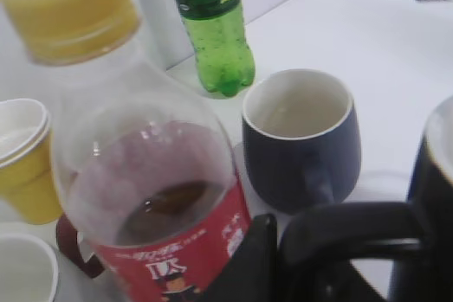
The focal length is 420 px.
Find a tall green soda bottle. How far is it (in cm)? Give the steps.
Position in the image: (209, 18)
Opposite edges: (183, 20), (242, 9)
Apparent size = √((242 - 183)² + (20 - 9)²) = 60 px
Physical size ≈ 5.6 cm
Distance = focal length × physical size / apparent size = 420 × 5.6 / 60 = 39.2 cm
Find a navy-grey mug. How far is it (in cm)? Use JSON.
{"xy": [302, 144], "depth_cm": 26.7}
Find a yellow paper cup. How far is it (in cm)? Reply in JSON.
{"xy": [22, 161], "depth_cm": 30.8}
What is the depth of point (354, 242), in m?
0.078
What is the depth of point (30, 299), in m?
0.264
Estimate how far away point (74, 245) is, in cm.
26.7
